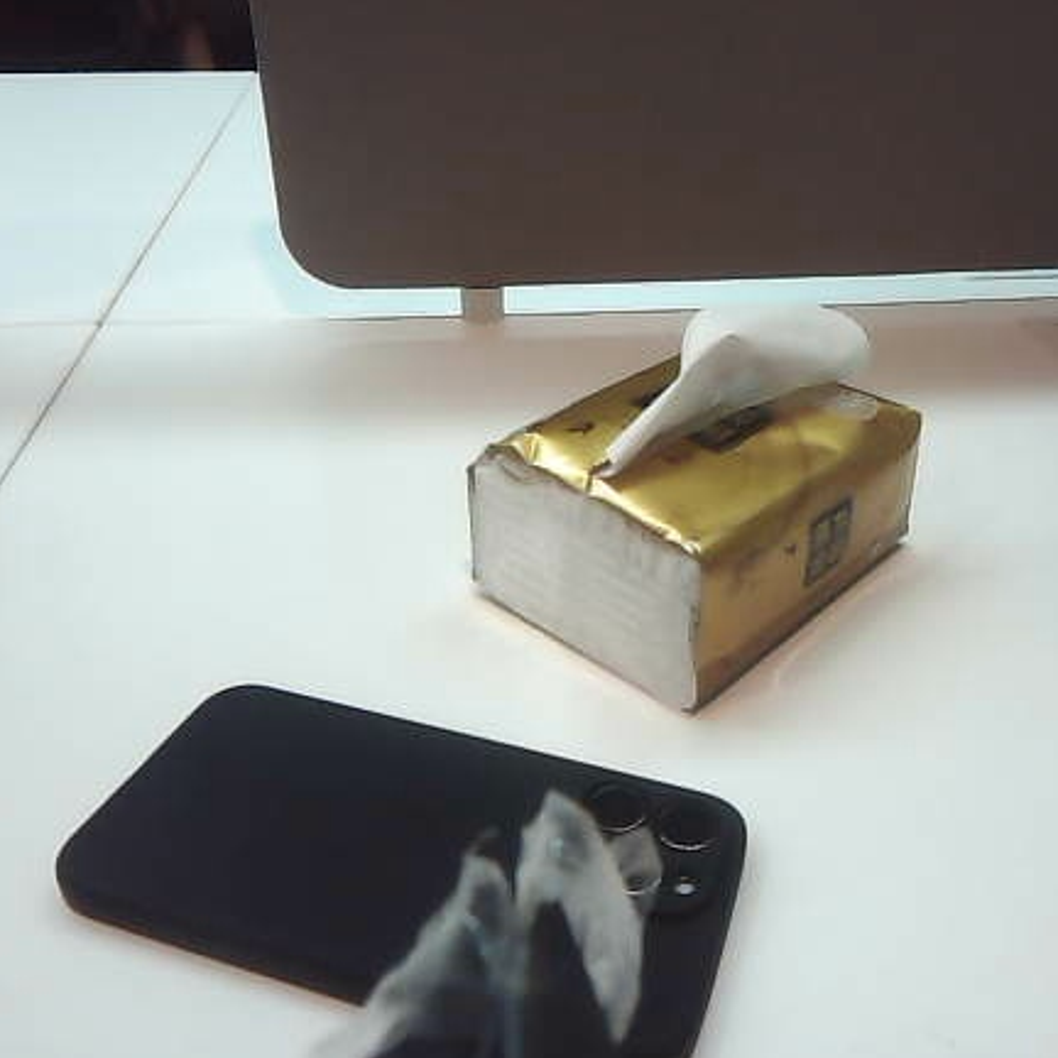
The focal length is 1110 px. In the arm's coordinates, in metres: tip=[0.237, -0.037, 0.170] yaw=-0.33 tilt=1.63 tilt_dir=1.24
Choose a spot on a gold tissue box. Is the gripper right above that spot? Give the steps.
Gold tissue box: pixel (699, 525)
Where the gripper would land: below the picture
Error right in the picture ~ 0.028 m
Error up in the picture ~ 0.217 m
Picture right, in the arm's axes = (cos(yaw), sin(yaw)) = (cos(-0.33), sin(-0.33)) = (0.946, -0.324)
Picture up, in the arm's axes = (-sin(yaw), cos(yaw)) = (0.324, 0.946)
Move = error right * picture right + error up * picture up = 0.028 * (0.946, -0.324) + 0.217 * (0.324, 0.946) = (0.097, 0.196) m
Goal = tip + move = (0.237, -0.037) + (0.097, 0.196) = (0.334, 0.159) m
Distance to move = sqrt(0.097**2 + 0.196**2) = 0.219 m
Lined up (within 0.02 m)? 0.219 >= 0.02, so no
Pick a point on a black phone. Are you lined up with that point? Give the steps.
Black phone: pixel (348, 851)
Where the gripper would land: below the picture
Error right in the picture ~ -0.061 m
Error up in the picture ~ 0.142 m
Picture right, in the arm's axes = (cos(yaw), sin(yaw)) = (cos(-0.33), sin(-0.33)) = (0.946, -0.324)
Picture up, in the arm's axes = (-sin(yaw), cos(yaw)) = (0.324, 0.946)
Move = error right * picture right + error up * picture up = -0.061 * (0.946, -0.324) + 0.142 * (0.324, 0.946) = (-0.012, 0.154) m
Goal = tip + move = (0.237, -0.037) + (-0.012, 0.154) = (0.225, 0.117) m
Distance to move = sqrt((-0.012)**2 + 0.154**2) = 0.154 m
Lined up (within 0.02 m)? 0.154 >= 0.02, so no
